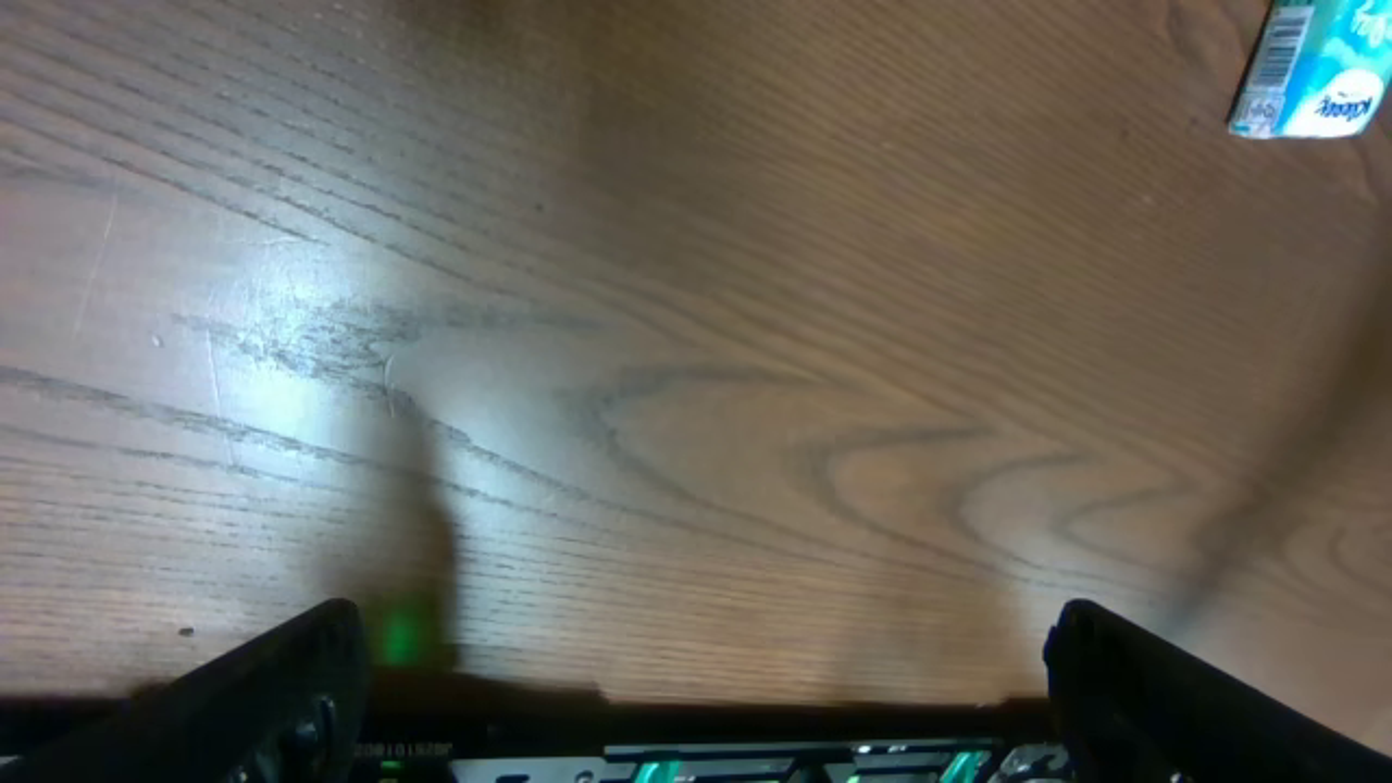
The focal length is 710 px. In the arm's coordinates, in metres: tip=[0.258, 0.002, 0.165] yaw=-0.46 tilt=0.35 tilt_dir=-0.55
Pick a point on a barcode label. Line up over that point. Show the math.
Barcode label: pixel (1277, 33)
Where the gripper would land: (522, 264)
Error right in the image ≈ 0.319 m
Error up in the image ≈ 0.072 m
Image right, in the arm's axes = (cos(yaw), sin(yaw)) = (cos(-0.46), sin(-0.46)) = (0.896, -0.444)
Image up, in the arm's axes = (-sin(yaw), cos(yaw)) = (0.444, 0.896)
Move = error right × image right + error up × image up = 0.319 × (0.896, -0.444) + 0.072 × (0.444, 0.896) = (0.318, -0.077) m
Goal = tip + move = (0.258, 0.002) + (0.318, -0.077) = (0.576, -0.075) m
Length of the move = √(0.318² + (-0.077)²) = 0.327 m
Lined up before moving (within 0.02 m)? 0.327 ≥ 0.02, so no
